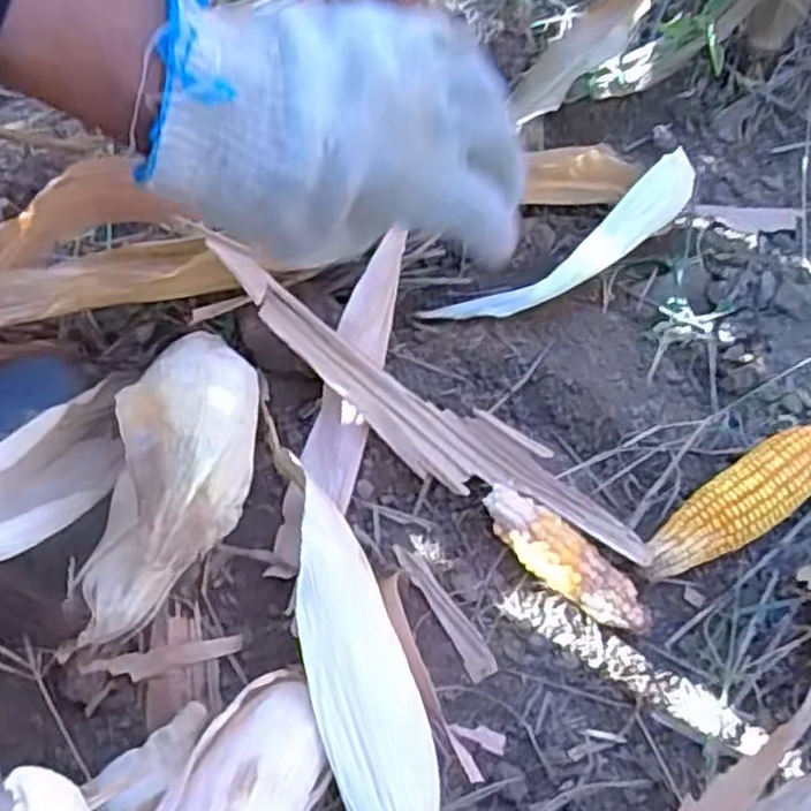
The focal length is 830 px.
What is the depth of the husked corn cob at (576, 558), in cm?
49.0
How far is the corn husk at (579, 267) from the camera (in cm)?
60.4
